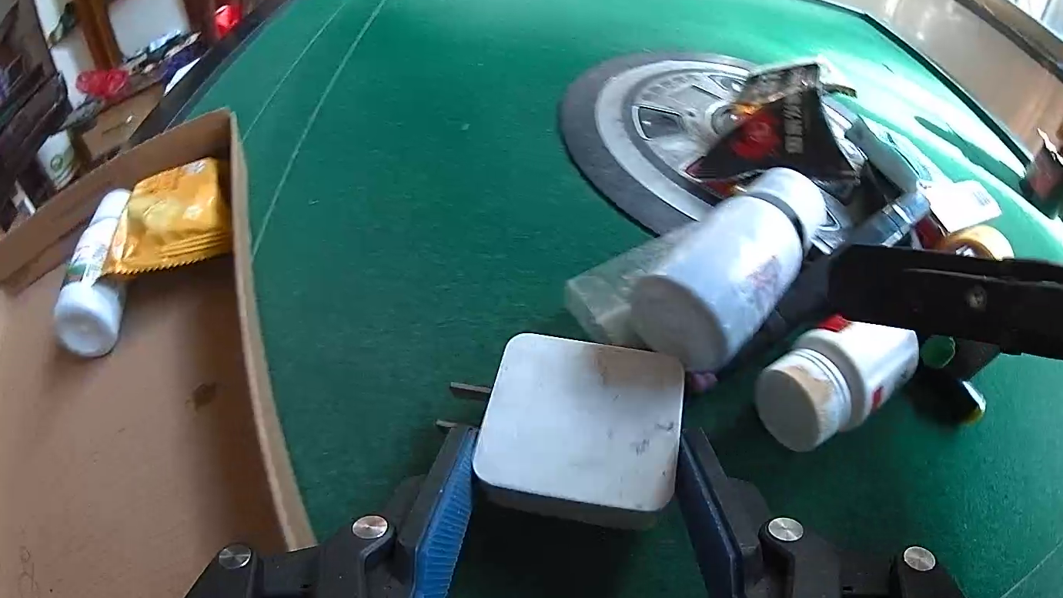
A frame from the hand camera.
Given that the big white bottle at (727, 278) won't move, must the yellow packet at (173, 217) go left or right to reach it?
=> Right
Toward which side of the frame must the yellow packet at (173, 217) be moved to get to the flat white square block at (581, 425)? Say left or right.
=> Right
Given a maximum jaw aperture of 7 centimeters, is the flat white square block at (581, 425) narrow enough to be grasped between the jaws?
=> Yes
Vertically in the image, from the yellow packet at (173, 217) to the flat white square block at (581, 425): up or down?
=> Down
